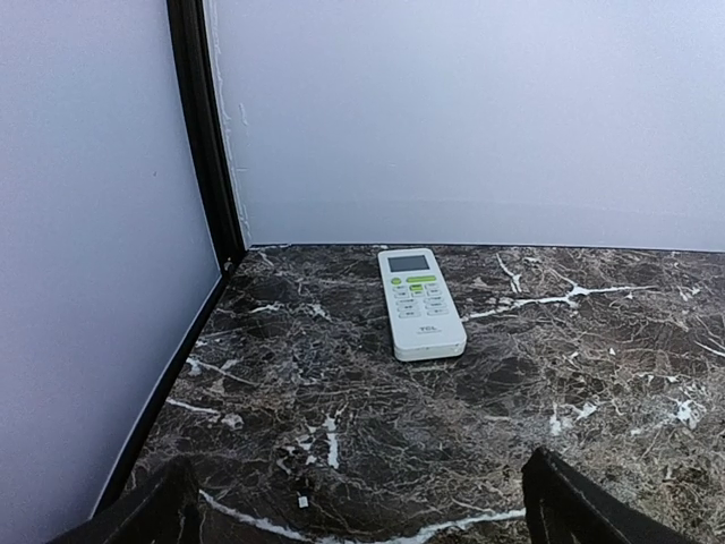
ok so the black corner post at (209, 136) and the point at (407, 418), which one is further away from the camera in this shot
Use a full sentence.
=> Comparing the black corner post at (209, 136) with the point at (407, 418), the object at greater depth is the black corner post at (209, 136).
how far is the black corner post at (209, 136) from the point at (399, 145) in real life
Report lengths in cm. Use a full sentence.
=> In the real scene, the point at (399, 145) and the black corner post at (209, 136) are separated by 21.0 cm, point to point.
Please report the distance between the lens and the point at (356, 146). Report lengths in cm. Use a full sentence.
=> The camera sees the point at (356, 146) at a depth of 40.9 cm.
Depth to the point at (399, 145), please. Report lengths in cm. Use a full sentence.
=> The distance between the lens and the point at (399, 145) is 40.3 cm.
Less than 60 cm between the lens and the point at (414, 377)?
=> yes
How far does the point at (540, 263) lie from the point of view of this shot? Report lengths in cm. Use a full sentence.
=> From the look of it, the point at (540, 263) is 38.3 cm from the camera.
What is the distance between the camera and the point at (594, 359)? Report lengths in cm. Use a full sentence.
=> The depth of the point at (594, 359) is 26.4 cm.
